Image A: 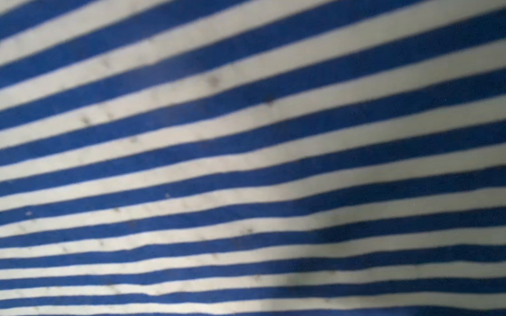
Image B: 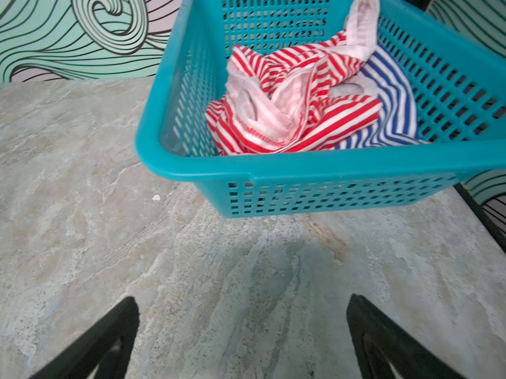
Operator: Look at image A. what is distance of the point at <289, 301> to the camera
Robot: 9.3 cm.
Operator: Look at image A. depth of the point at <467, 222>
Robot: 6.2 cm.
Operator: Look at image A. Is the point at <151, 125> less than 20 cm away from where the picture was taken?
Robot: Yes.
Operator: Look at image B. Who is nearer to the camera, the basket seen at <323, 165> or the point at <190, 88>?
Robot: The basket seen at <323, 165>.
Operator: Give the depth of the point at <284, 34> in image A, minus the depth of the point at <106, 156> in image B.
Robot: -18.9 cm.
